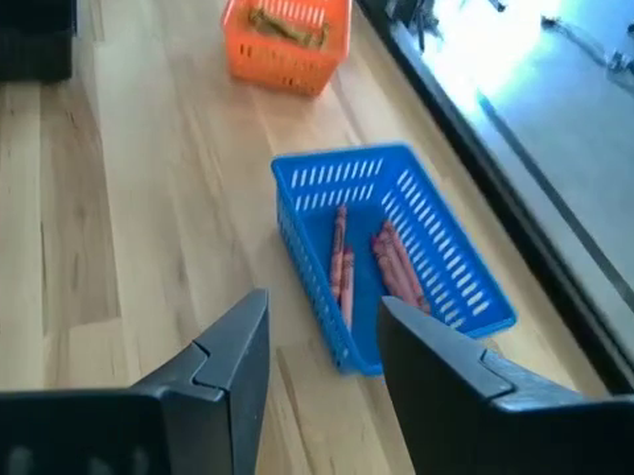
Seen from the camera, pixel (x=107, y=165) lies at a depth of 31.7 cm.
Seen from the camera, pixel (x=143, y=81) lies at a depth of 37.7 cm.
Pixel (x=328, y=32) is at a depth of 46.9 cm.
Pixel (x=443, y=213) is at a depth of 30.3 cm.
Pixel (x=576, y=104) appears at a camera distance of 229.8 cm.
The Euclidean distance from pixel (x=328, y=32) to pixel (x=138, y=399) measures 49.7 cm.
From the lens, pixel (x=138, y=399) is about 3.4 cm away.
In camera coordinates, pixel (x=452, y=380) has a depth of 7.1 cm.
